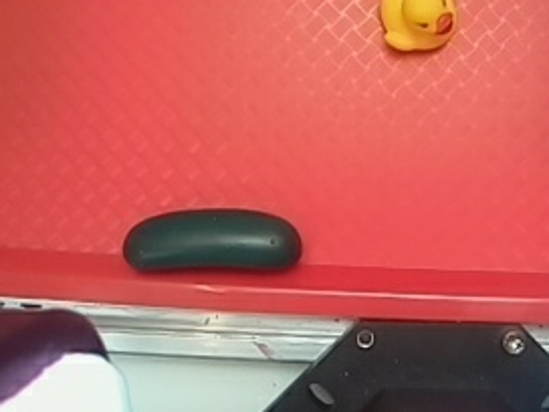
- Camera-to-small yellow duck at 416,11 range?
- 27 cm.
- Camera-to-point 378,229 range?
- 29 cm.
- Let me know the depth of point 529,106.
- 28 cm.
